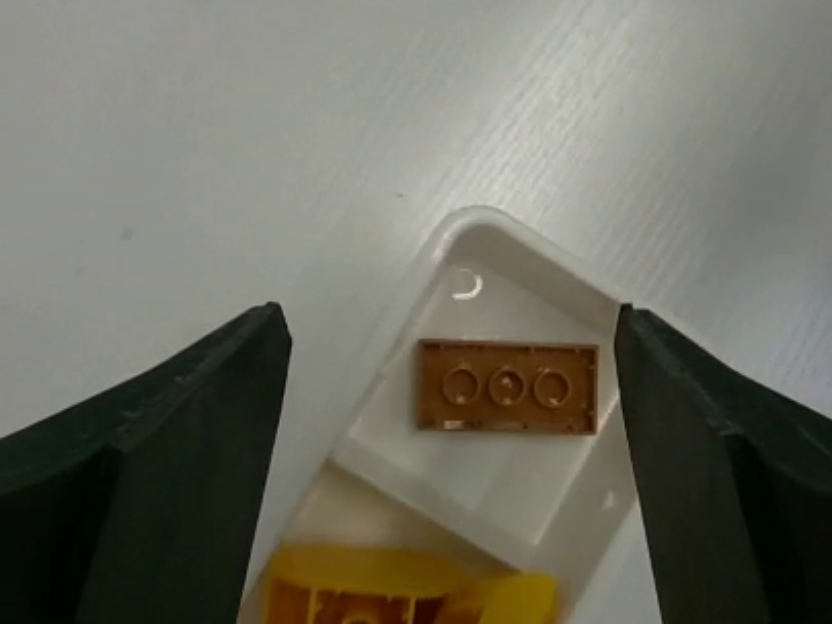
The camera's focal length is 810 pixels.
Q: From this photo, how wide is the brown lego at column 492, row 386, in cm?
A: Somewhere near 3.0 centimeters.
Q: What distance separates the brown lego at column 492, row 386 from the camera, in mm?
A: 278 millimeters.
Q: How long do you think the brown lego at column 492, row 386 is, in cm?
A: It's 6.2 centimeters long.
